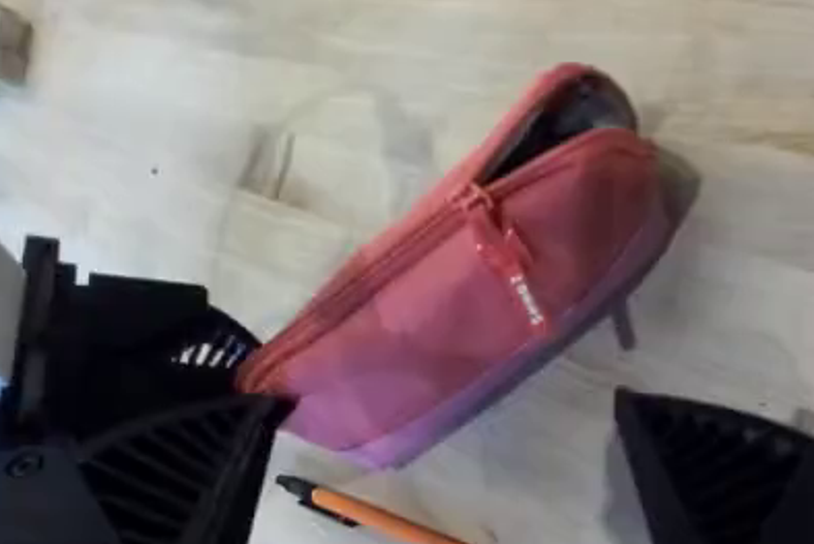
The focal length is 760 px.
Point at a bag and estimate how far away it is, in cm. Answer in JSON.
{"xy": [470, 290], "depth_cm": 31.0}
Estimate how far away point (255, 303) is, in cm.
49.7
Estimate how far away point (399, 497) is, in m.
0.412
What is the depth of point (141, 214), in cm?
58.4
